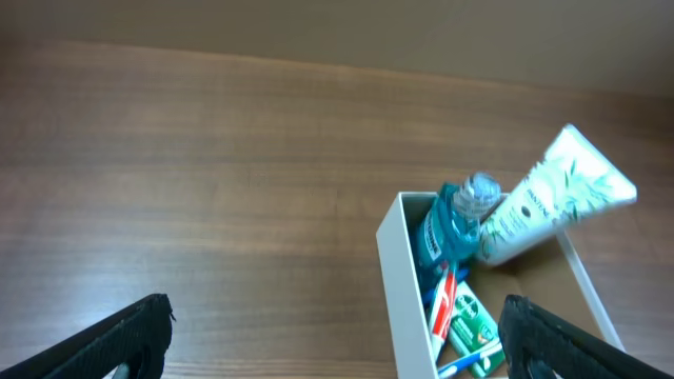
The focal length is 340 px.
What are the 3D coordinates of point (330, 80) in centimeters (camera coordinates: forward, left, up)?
(61.0, 1.3, 19.6)

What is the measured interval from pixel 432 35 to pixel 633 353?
0.539 meters

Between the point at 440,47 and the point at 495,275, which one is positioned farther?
the point at 440,47

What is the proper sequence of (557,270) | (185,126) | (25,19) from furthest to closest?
1. (25,19)
2. (185,126)
3. (557,270)

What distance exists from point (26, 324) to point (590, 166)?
550 millimetres

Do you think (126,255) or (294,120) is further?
(294,120)

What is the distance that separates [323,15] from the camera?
55.5 centimetres

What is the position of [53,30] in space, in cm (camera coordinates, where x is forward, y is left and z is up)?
(55.6, 46.7, 26.4)

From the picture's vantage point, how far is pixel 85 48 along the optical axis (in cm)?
56.8

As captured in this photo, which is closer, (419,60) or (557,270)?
(557,270)

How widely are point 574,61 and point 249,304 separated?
723mm

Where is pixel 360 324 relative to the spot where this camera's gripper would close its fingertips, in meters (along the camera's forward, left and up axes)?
(0.289, -0.027, -0.118)

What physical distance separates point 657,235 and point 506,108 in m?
0.307

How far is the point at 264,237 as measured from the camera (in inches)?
16.79

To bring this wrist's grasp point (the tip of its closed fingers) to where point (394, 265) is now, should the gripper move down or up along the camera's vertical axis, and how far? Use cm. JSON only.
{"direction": "down", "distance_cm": 4.9}

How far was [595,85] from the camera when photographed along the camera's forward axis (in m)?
0.705

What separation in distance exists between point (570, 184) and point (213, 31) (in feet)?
1.840

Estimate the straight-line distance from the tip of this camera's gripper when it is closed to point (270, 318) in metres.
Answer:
0.308

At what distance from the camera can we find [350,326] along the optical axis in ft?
1.251

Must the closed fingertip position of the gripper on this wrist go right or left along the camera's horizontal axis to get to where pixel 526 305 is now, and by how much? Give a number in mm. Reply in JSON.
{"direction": "right", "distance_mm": 47}

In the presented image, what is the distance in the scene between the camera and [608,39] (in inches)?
24.07

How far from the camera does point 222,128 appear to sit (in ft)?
1.686

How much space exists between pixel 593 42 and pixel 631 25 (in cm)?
5.5

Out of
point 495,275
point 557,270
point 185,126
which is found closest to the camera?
point 557,270

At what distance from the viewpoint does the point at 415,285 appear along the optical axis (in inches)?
12.21

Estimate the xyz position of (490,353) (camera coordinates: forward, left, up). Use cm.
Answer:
(35.4, -16.0, -17.0)

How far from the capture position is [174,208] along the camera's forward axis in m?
0.430
